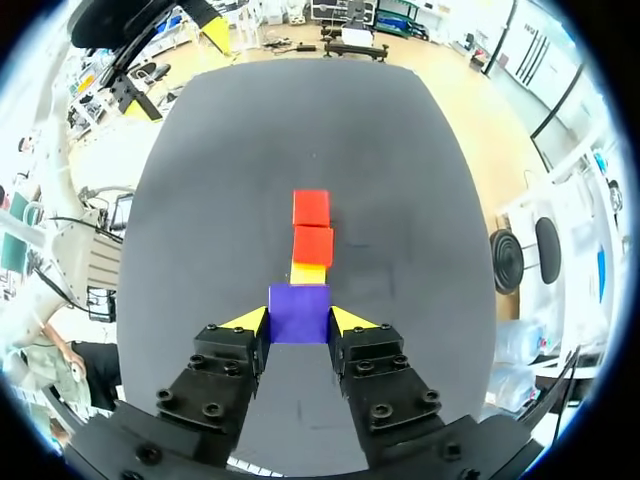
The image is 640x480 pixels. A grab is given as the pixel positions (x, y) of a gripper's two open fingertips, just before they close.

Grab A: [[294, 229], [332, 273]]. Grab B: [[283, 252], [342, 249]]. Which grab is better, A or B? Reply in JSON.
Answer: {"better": "B", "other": "finger_hits_object"}

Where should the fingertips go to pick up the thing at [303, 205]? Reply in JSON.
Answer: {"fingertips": [[284, 236], [340, 236]]}

